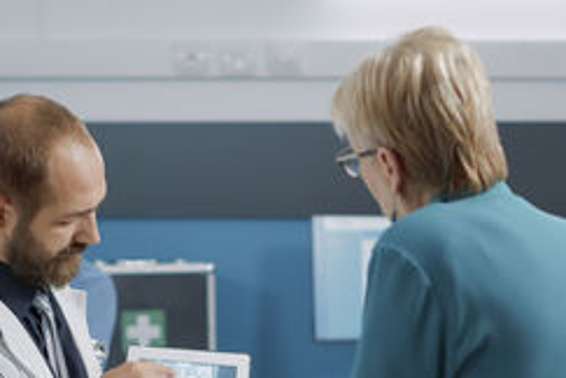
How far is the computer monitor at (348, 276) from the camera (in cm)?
404.3
